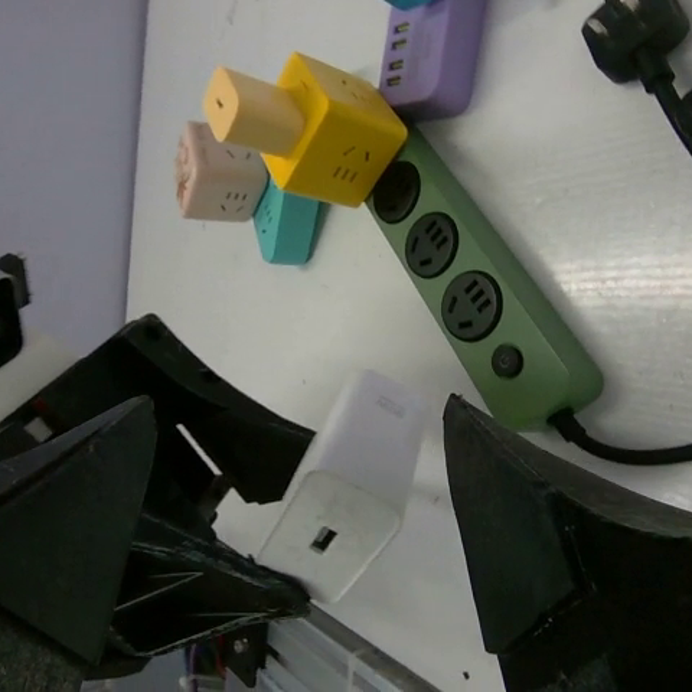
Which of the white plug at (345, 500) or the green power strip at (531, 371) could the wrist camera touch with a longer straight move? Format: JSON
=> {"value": "the green power strip"}
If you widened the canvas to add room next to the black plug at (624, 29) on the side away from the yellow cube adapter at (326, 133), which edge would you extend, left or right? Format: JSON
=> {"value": "right"}
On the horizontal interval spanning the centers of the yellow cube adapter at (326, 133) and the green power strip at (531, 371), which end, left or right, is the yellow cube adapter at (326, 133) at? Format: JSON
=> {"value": "left"}
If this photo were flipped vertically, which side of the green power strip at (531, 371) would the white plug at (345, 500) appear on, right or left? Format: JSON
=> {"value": "left"}
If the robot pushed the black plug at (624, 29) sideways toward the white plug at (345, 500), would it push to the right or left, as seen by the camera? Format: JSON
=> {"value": "left"}
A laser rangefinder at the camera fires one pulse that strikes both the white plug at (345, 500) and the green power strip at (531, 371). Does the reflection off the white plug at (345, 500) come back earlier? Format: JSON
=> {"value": "yes"}
